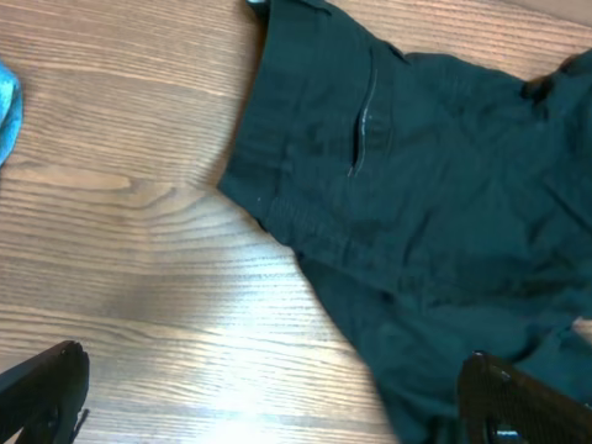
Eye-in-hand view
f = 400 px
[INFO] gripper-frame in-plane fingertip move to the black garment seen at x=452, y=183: 176 millimeters right and 68 millimeters down
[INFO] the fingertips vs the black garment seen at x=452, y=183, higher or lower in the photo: lower
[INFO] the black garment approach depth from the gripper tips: 308 millimeters
